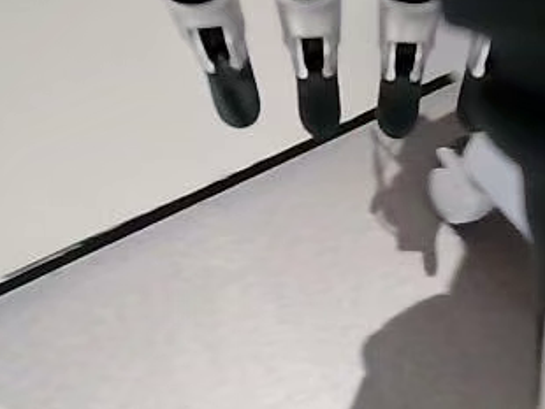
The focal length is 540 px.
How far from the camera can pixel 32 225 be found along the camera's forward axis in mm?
569

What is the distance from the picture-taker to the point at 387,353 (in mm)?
587

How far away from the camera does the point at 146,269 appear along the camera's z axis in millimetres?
657

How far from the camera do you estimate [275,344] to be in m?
0.59

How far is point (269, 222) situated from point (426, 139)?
263 millimetres

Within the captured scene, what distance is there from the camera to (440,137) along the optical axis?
773mm

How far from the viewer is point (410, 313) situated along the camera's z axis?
24.28 inches

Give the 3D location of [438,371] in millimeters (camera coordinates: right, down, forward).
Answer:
(189, 188, 575)

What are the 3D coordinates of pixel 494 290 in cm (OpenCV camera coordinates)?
(27.9, 10.4, 63.9)

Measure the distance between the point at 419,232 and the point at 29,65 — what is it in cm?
44.7

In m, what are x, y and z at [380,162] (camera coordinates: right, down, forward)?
(0.149, -0.058, 0.748)

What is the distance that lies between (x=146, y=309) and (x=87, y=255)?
9.9 cm

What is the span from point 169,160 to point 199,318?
6.81 inches

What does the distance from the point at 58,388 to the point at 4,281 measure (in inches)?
4.93

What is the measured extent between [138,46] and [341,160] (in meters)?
0.33

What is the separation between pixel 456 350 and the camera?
590 millimetres

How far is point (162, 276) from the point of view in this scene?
65.2cm

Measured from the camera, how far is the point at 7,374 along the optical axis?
1.929 ft
